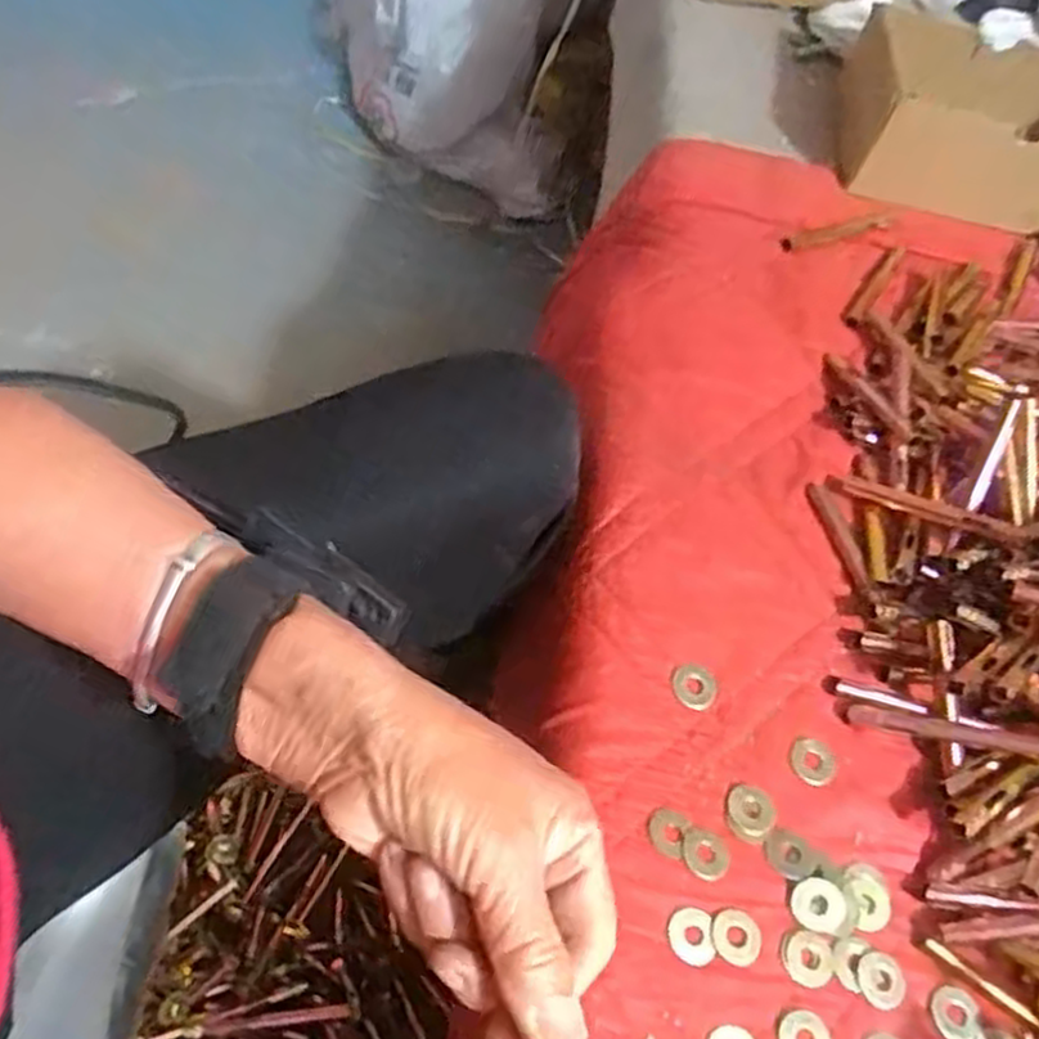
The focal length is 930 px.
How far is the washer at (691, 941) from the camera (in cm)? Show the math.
Endpoints: (692, 907), (692, 966)
True size ~ 2.5 cm
Size in the image = 966 - 907 = 59 px
Depth = focal length * true size / size in the image = 930 * 2.5 / 59 = 39.4 cm
